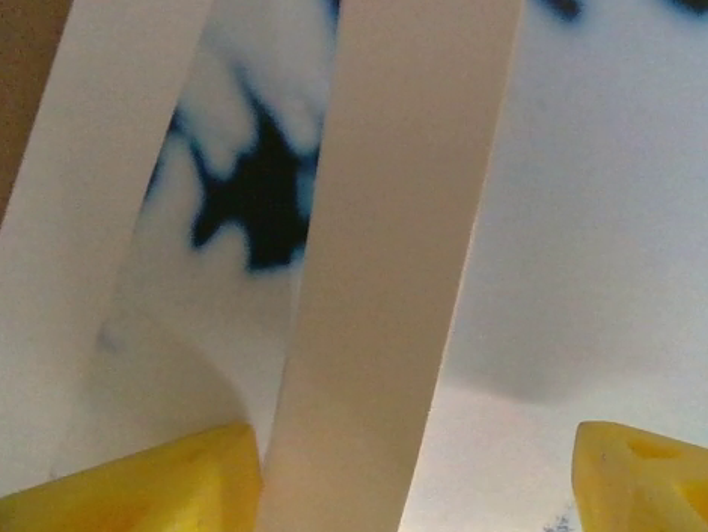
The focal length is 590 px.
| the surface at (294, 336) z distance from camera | 9.2cm |
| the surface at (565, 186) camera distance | 9.2cm |
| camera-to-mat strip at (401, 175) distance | 8.8cm |
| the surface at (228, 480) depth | 8.4cm |
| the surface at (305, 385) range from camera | 9.4cm |
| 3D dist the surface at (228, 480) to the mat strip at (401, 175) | 5.0cm |
